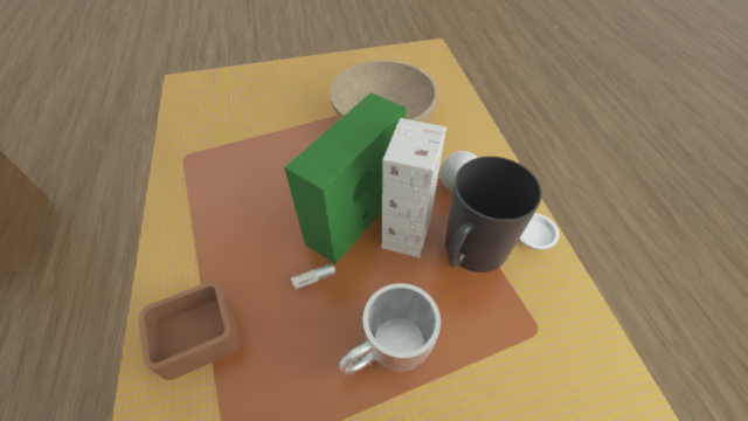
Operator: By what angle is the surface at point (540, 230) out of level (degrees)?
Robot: 1
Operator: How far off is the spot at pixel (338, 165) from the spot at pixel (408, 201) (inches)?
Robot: 3
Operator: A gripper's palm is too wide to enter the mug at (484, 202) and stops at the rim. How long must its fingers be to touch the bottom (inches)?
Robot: 4
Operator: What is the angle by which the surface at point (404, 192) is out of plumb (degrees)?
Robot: 0
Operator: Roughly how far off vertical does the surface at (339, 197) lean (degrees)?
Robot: 0
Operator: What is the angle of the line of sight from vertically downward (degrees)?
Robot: 37
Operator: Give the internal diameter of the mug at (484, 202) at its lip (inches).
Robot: 3
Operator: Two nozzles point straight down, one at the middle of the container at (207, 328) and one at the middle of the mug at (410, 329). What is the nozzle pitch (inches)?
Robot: 9
